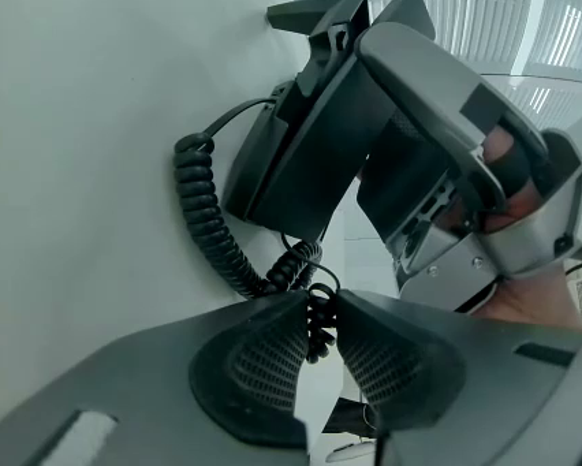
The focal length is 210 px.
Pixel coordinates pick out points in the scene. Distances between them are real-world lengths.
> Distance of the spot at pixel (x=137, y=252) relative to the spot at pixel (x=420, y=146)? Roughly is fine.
17 cm
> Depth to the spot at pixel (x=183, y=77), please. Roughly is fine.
8 cm
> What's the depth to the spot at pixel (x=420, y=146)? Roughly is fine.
11 cm
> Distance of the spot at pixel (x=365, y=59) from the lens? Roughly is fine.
7 cm
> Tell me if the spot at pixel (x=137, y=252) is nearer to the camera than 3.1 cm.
No
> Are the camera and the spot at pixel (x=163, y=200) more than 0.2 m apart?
No
